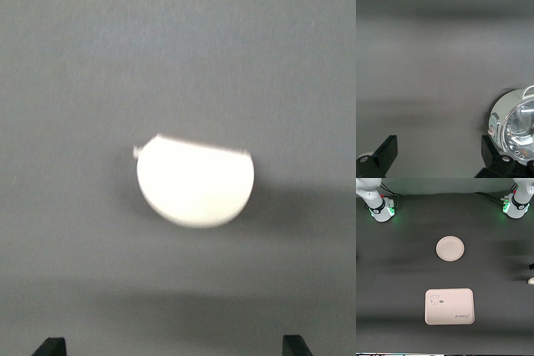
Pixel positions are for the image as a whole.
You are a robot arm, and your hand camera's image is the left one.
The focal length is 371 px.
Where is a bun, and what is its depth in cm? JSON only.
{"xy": [195, 185], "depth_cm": 19.9}
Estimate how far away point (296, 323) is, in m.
0.250
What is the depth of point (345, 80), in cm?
20.7
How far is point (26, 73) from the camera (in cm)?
21.3
